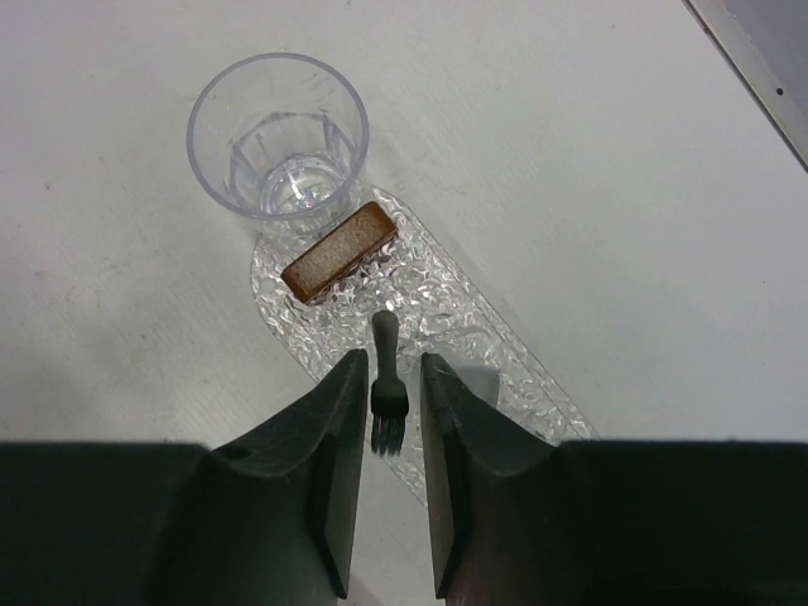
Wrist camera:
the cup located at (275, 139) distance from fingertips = 20 cm
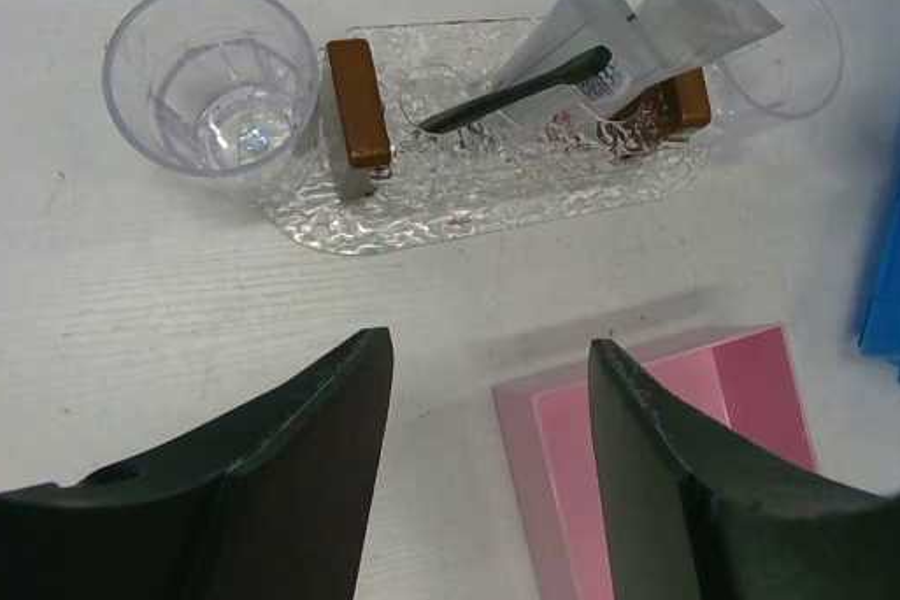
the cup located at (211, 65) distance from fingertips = 27 cm
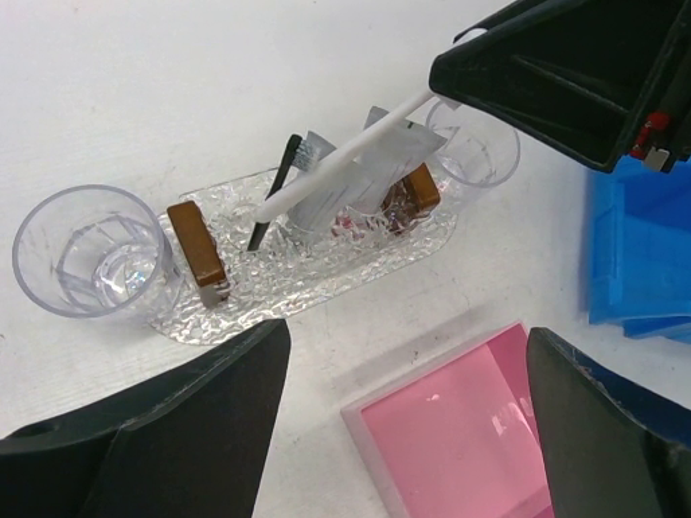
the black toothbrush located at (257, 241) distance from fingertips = 26 cm
